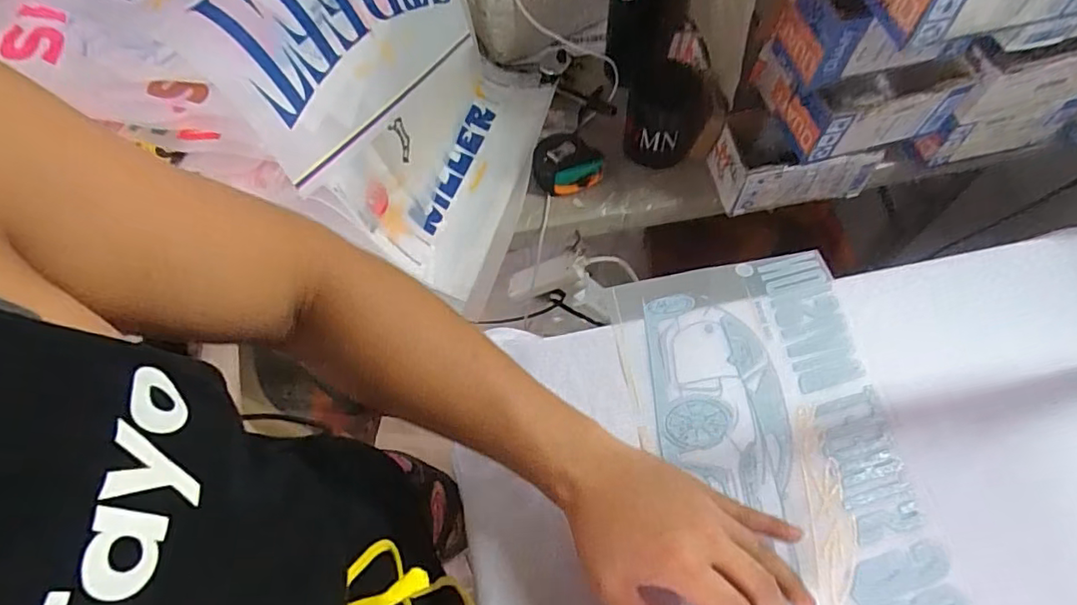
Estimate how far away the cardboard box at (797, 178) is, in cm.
64.1
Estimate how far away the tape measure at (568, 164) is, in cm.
67.8
